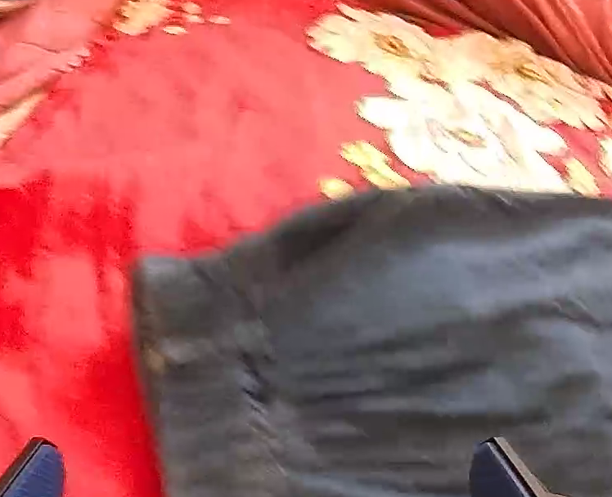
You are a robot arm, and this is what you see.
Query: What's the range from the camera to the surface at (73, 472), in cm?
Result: 14.0cm.
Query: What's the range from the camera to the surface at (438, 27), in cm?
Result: 50.5cm.
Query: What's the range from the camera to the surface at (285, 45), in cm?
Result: 41.3cm.
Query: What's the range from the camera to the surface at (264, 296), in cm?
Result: 18.7cm.
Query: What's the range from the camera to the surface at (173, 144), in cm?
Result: 28.5cm.
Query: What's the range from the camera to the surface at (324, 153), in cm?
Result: 29.5cm.
